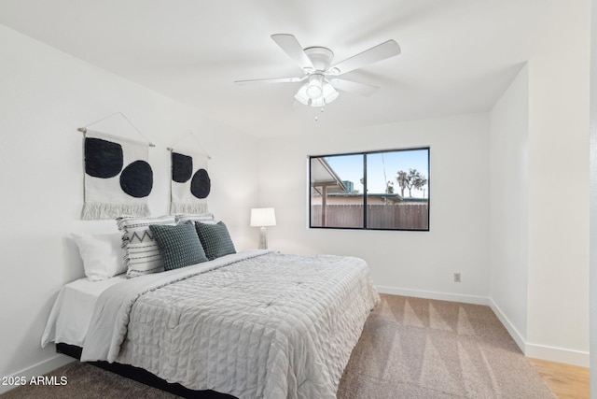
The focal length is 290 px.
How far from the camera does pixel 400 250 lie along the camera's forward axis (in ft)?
12.9

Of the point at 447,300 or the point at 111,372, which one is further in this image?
the point at 447,300

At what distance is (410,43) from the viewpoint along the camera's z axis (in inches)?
80.9

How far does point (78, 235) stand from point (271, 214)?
96.3 inches

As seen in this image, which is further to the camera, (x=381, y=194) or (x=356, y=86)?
(x=381, y=194)

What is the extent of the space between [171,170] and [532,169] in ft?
11.0

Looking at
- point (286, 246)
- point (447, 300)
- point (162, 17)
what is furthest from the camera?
point (286, 246)

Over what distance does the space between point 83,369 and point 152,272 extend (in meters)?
0.81

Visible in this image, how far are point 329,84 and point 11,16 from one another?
2112mm

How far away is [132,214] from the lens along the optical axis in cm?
268

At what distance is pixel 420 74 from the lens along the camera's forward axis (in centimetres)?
253

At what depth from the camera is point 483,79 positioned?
264 centimetres

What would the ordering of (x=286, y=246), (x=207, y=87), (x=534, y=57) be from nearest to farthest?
(x=534, y=57)
(x=207, y=87)
(x=286, y=246)

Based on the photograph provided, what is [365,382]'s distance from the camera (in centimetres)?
197

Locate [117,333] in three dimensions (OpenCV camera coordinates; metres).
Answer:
(-1.07, 0.79, 1.71)

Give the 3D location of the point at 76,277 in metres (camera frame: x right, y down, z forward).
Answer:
(-1.73, 0.60, 2.26)

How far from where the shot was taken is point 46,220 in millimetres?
2104

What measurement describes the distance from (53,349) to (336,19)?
3.04 meters

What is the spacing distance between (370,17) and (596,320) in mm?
1798

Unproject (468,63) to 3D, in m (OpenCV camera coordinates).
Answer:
(1.37, -1.10, 2.33)

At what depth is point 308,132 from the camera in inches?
175

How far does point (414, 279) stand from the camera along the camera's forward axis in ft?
12.6
